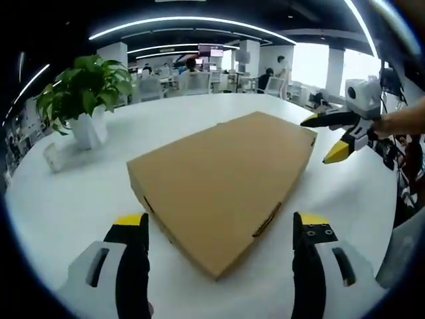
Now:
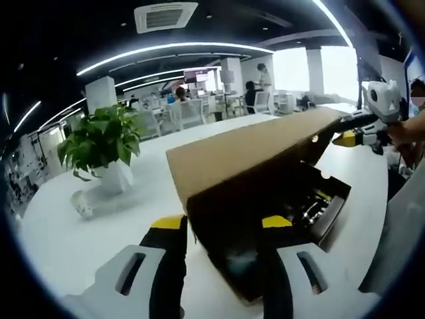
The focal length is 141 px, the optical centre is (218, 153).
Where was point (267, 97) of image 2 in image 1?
[280, 84]
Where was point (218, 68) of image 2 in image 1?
[236, 48]
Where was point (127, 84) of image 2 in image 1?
[141, 51]
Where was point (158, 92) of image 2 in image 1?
[172, 63]
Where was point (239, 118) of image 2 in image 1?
[243, 94]
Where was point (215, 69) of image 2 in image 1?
[233, 49]
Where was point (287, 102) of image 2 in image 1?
[300, 94]
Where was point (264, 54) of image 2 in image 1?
[286, 43]
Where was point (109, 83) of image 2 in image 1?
[122, 49]
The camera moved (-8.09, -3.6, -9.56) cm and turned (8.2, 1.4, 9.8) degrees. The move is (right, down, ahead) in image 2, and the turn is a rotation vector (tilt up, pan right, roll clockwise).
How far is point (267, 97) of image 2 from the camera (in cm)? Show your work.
Match in image 1: (280, 84)
Lens distortion: too large to triangulate
Depth ≈ 296.6 cm
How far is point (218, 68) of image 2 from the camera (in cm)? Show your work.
Match in image 1: (236, 48)
Lens distortion: too large to triangulate
Depth ≈ 595.0 cm
